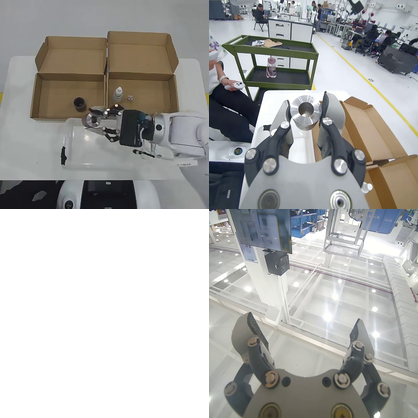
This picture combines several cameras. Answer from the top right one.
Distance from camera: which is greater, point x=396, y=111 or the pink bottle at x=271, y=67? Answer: Point x=396, y=111
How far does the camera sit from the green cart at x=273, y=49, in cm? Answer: 66.3 cm
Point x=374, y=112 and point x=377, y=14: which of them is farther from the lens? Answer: Point x=377, y=14
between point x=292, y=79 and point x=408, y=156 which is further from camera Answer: Point x=292, y=79
